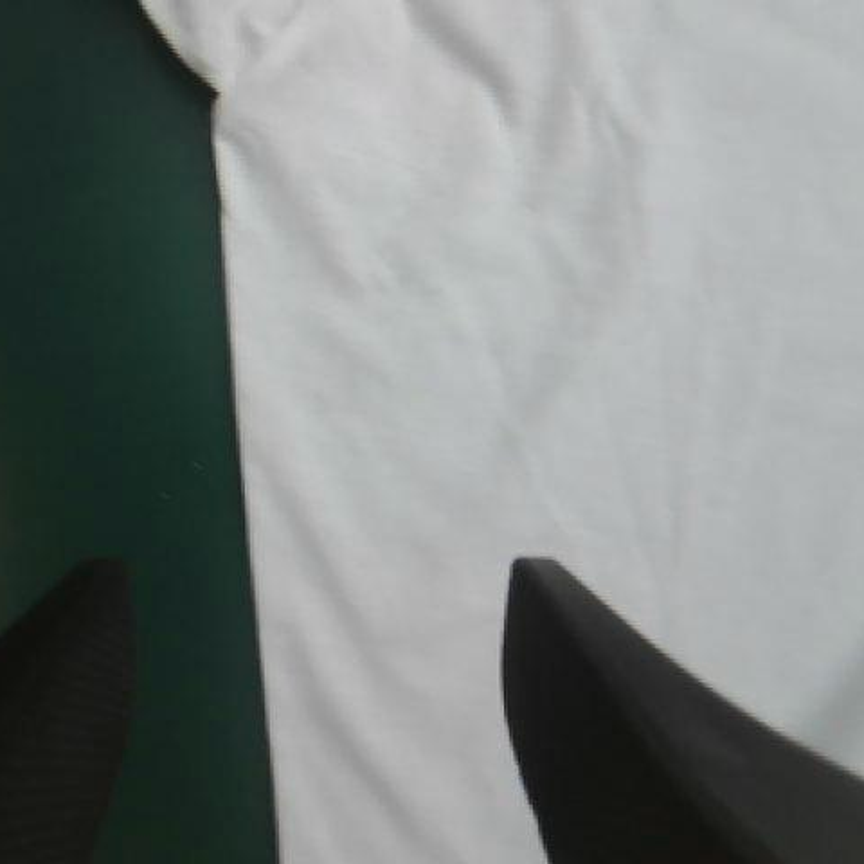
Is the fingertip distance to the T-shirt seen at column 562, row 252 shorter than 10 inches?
Yes.
